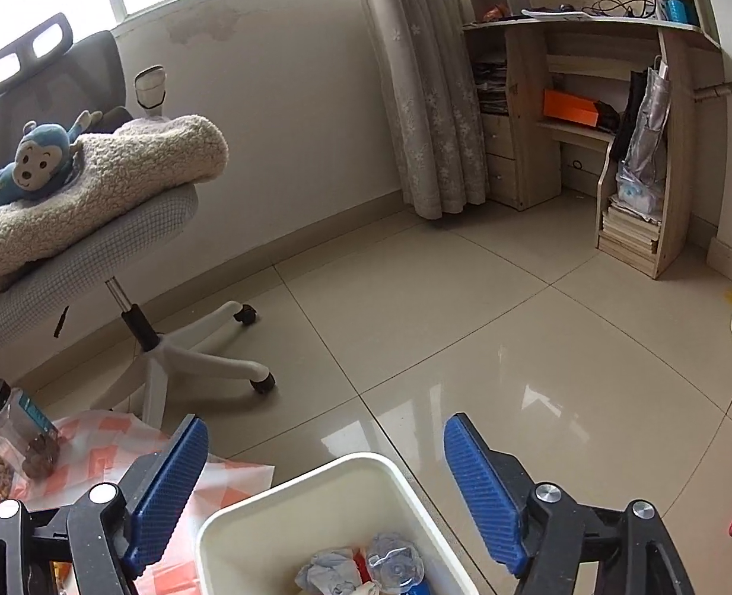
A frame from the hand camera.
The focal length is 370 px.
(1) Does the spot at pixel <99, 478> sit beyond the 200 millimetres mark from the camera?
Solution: Yes
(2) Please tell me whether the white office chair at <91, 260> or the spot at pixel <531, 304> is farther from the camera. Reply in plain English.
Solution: The spot at pixel <531, 304>, it's more distant.
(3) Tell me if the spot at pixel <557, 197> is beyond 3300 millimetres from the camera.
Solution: No
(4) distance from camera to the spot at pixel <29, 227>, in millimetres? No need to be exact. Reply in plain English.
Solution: It's about 369 millimetres away.
